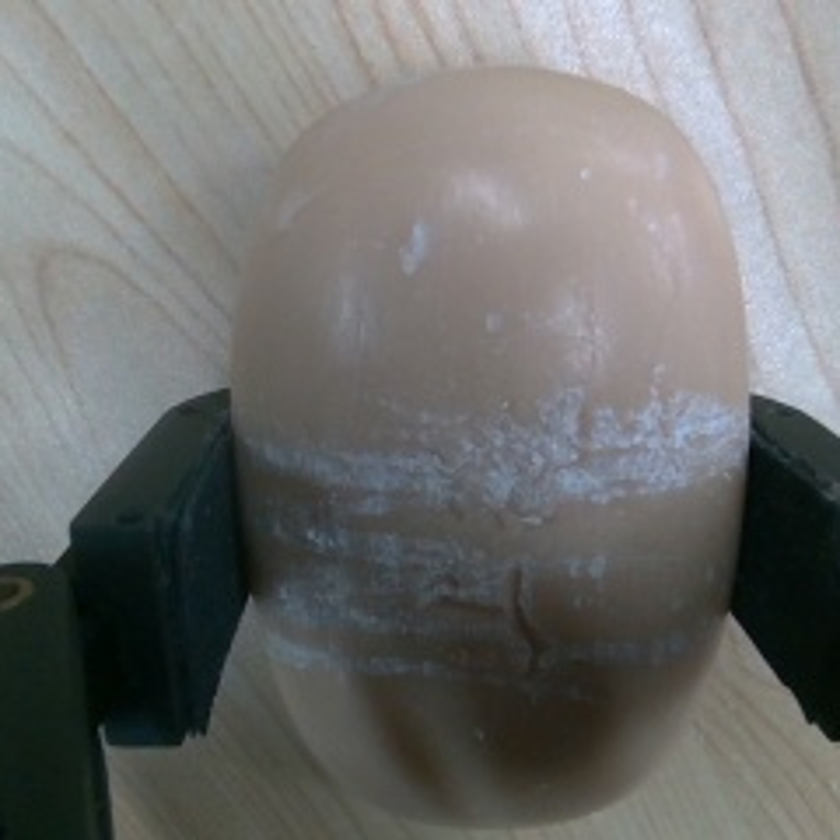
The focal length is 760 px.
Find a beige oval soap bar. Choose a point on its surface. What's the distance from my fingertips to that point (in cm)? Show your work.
Where the fingertips would meet: at (496, 463), depth ≈ 11.2 cm
Beige oval soap bar: at (491, 344), depth ≈ 6.5 cm
Ahead = object depth − fingertip depth = 6.5 − 11.2 = -4.7 cm
Right of the fingertips ≈ -0.4 cm
Down from the fingertips ≈ -1.3 cm
Straight-line distance = √(ahead² + right² + down²) = √((-4.7)² + (-0.4)² + (-1.3)²) = 4.9 cm
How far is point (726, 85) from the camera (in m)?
0.09
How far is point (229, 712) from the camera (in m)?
0.12
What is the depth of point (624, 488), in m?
0.07
